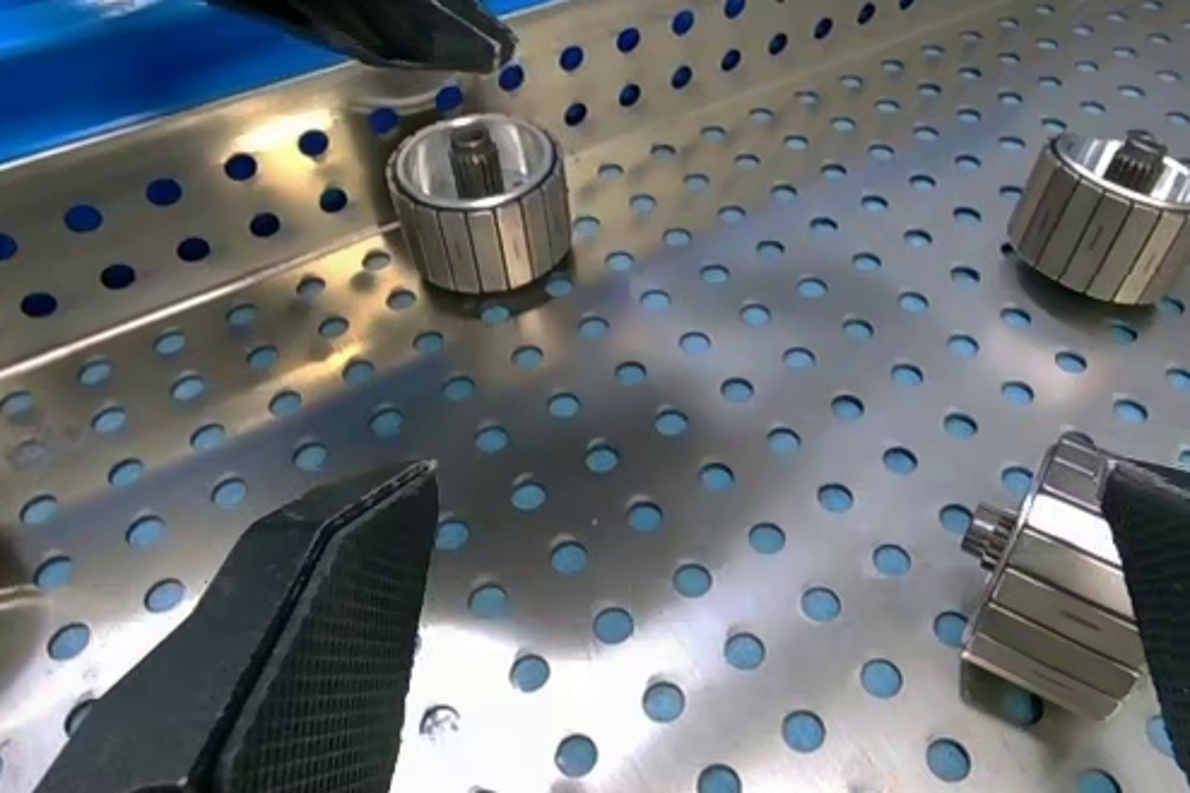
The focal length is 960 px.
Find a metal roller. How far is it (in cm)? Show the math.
Location: (1111, 220)
Opposite edges: (1071, 287), (1154, 137)
Apparent size = sqrt((1154 - 1071)^2 + (287 - 137)^2) = 171 px
True size: about 3.6 cm
Distance from the camera = focal length * true size / apparent size = 960 * 3.6 / 171 = 20.2 cm
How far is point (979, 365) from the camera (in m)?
0.199
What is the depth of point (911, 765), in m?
0.143
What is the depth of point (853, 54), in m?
0.273
